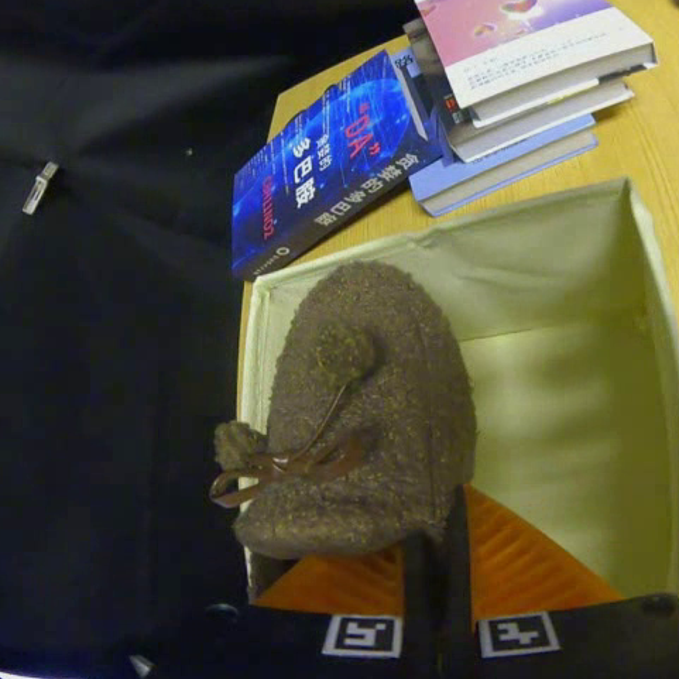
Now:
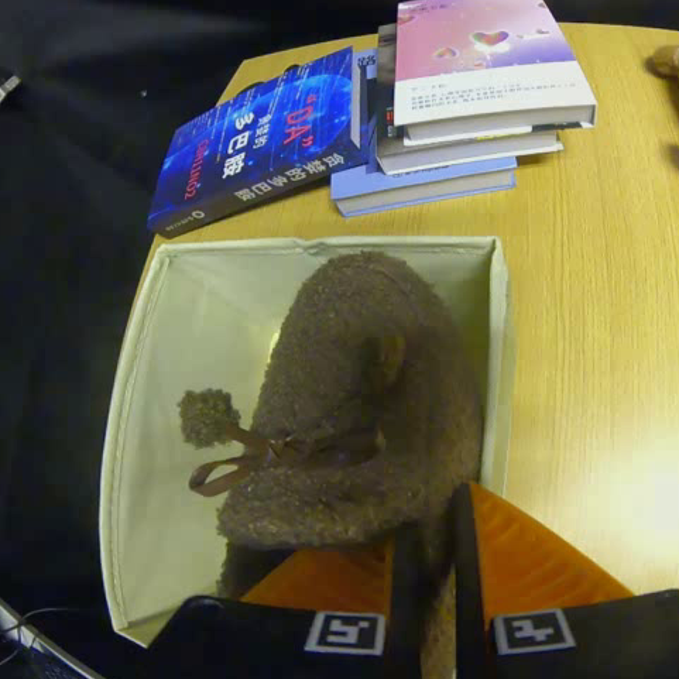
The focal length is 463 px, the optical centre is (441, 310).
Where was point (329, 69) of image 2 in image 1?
[371, 77]
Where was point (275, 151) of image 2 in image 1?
[344, 167]
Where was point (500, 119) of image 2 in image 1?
[563, 78]
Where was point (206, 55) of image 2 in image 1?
[239, 99]
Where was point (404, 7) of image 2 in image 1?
[421, 0]
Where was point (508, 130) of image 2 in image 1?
[575, 88]
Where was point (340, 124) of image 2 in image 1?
[403, 124]
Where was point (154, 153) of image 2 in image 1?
[219, 206]
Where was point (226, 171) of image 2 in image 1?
[299, 200]
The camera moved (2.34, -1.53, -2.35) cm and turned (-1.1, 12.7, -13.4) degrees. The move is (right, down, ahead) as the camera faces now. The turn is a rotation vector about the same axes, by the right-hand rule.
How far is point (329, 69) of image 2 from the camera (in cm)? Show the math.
In image 1: (371, 77)
Lens distortion: too large to triangulate
Estimated depth ~ 42.8 cm
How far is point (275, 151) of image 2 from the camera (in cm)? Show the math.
In image 1: (344, 167)
Lens distortion: too large to triangulate
Estimated depth ~ 40.7 cm
